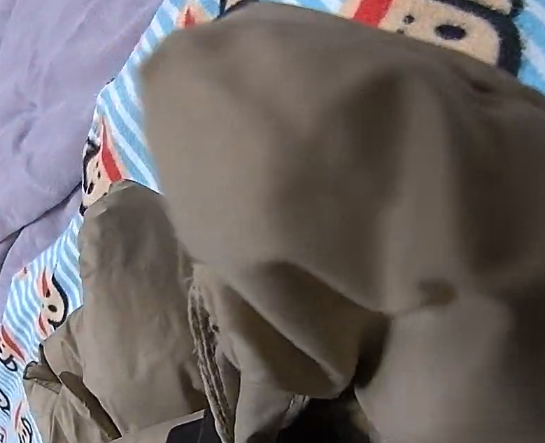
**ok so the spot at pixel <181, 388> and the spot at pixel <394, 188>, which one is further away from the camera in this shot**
spot at pixel <181, 388>

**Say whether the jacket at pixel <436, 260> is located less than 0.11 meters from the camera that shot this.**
yes

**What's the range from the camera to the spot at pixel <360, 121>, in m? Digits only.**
0.066

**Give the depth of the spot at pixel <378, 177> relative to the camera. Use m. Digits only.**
0.065

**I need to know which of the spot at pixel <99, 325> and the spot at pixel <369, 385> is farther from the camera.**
spot at pixel <99, 325>

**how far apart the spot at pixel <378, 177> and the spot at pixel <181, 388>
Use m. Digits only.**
0.132

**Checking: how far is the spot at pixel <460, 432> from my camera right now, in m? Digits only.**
0.059

